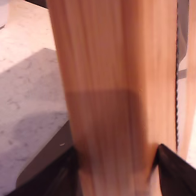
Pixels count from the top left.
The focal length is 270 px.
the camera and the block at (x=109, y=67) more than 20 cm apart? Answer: no
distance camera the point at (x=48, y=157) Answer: 23.9 cm
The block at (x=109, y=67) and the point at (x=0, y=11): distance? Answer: 35.6 cm
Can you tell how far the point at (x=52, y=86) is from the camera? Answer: 32.6 cm
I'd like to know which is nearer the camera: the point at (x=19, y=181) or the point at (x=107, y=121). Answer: the point at (x=107, y=121)
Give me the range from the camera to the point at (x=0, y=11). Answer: 39.3 cm
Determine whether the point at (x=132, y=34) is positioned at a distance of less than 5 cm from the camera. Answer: no
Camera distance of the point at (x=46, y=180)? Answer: 9.7 cm
